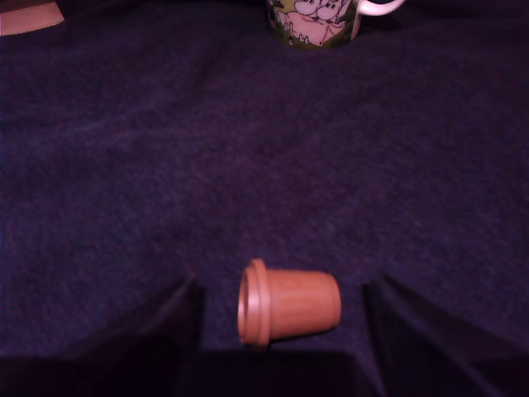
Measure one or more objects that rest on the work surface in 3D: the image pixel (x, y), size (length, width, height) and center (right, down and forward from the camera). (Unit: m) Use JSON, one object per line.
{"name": "small terracotta pot", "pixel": [274, 304], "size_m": [0.035, 0.025, 0.024], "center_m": [0.008, 0.038, 0.129]}

